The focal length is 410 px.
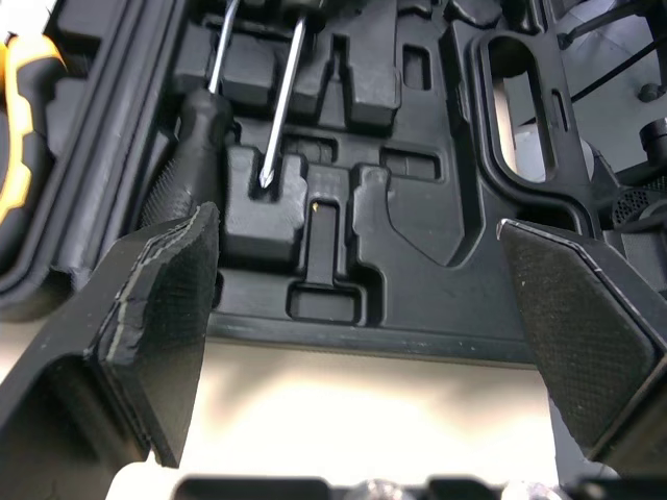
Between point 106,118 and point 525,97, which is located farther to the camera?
point 525,97

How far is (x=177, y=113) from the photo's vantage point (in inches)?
6.64

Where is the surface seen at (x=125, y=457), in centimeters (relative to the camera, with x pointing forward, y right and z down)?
(6.3, -3.3, 3.3)

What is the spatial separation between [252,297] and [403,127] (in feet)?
0.341

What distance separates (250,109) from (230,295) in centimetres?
8.6

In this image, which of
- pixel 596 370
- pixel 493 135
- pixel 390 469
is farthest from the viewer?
pixel 493 135

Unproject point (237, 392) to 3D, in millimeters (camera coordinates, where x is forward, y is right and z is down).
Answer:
(139, -33, 49)

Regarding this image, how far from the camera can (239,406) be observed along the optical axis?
0.449ft

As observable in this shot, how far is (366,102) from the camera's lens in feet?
0.585

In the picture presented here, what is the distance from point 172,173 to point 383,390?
10.7 cm

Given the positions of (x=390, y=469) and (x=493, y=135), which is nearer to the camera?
(x=390, y=469)

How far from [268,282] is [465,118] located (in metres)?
0.117

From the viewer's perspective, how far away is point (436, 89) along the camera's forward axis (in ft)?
0.656

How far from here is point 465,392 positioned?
0.145 meters

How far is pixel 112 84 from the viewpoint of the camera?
157 mm

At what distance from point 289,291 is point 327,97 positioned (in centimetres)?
9.6

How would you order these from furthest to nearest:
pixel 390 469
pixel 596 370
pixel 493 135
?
pixel 493 135, pixel 390 469, pixel 596 370

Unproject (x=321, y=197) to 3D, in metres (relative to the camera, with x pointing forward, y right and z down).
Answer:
(0.162, -0.005, -0.020)

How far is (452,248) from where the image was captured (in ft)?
0.525

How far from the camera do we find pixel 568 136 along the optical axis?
18.9 cm

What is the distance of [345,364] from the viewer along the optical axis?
0.480ft

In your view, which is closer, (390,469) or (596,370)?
(596,370)

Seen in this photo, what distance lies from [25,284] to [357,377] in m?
0.110
